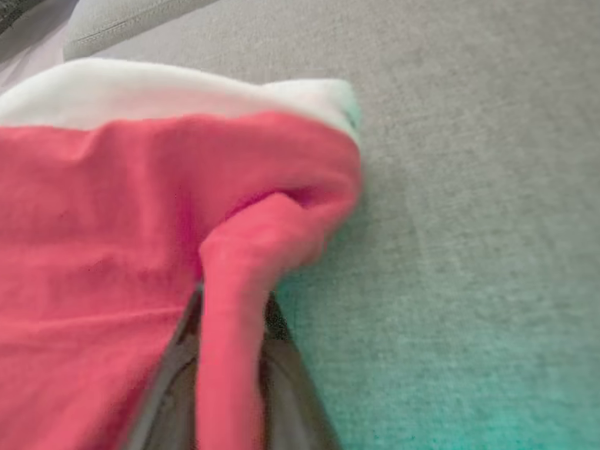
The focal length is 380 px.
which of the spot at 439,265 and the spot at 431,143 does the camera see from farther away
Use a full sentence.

Of the spot at 439,265 and the spot at 431,143, the more remote from the camera is the spot at 431,143.

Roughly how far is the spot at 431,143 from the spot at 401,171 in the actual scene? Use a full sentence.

distance from the spot at 431,143 to the spot at 401,171 is roughly 1.4 cm

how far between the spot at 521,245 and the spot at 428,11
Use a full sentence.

The distance of the spot at 521,245 from the spot at 428,11 is about 12.1 cm.

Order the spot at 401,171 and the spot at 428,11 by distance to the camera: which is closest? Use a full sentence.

The spot at 401,171 and the spot at 428,11 differ in depth, and the closer of them is the spot at 401,171.

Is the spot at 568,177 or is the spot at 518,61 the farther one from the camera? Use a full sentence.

In this photo, of the spot at 568,177 and the spot at 518,61, the more distant one is the spot at 518,61.

